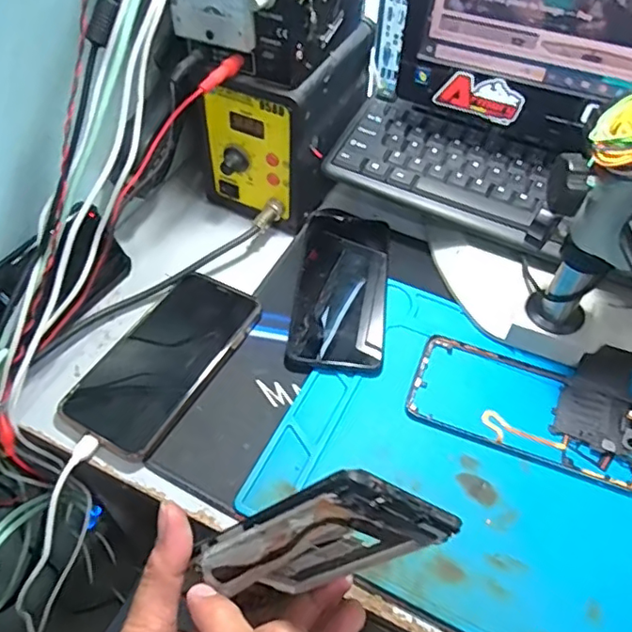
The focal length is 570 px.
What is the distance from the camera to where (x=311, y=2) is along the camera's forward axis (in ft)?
1.337

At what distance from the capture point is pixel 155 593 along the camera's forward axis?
0.264 m

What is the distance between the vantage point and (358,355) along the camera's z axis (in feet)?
1.424

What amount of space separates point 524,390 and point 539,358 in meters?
0.032

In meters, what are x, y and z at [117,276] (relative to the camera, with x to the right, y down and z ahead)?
(-0.170, -0.033, 0.488)

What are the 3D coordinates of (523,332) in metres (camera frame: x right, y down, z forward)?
(0.161, 0.013, 0.442)

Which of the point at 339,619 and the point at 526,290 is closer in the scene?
the point at 339,619

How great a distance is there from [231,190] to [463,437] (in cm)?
30.2

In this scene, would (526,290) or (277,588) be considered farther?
(526,290)

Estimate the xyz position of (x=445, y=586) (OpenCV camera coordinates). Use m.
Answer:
(0.078, 0.163, 0.343)

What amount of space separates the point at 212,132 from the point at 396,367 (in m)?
0.251

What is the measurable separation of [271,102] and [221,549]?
32.9 cm

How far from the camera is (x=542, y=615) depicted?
0.333 m

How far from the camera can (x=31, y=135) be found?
0.412 m

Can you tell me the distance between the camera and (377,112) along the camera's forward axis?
54.1 centimetres

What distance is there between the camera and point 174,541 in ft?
0.880

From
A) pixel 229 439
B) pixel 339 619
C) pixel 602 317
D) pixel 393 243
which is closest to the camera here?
pixel 339 619

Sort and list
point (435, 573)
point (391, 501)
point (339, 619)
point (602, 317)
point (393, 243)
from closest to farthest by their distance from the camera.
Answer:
point (391, 501), point (339, 619), point (435, 573), point (602, 317), point (393, 243)

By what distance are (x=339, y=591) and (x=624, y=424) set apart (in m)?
0.240

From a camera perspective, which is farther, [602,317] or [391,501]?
[602,317]

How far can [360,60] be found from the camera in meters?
0.520

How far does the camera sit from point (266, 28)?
407 millimetres

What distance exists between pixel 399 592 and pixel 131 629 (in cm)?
15.9
